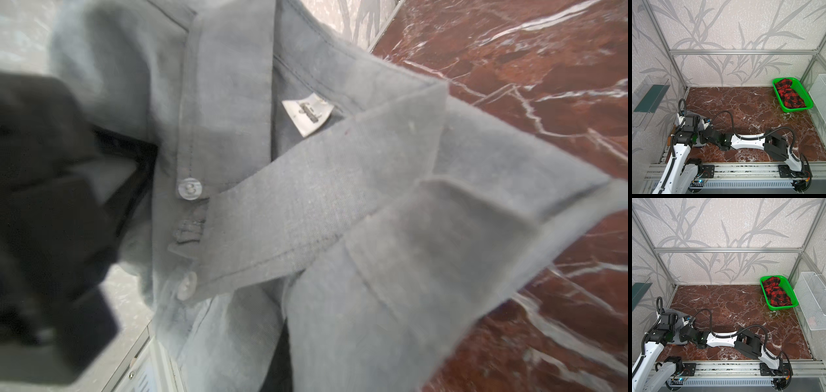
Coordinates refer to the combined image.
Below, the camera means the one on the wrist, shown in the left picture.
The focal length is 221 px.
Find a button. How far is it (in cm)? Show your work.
Location: (188, 188)
Opposite edges: (176, 188), (202, 188)
Size in the image = 202 - 176 = 26 px
Real size ≈ 1.3 cm
Depth = focal length * real size / size in the image = 221 * 1.3 / 26 = 11.1 cm
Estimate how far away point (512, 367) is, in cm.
14.6
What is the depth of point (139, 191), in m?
0.115
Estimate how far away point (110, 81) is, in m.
0.104
